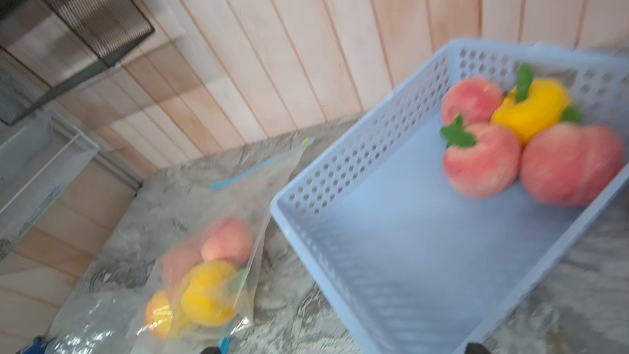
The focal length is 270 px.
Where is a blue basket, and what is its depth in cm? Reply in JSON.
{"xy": [423, 263], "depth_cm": 30.6}
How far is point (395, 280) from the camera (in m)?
0.309
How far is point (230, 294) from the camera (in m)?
0.326
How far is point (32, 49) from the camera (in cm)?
50.9
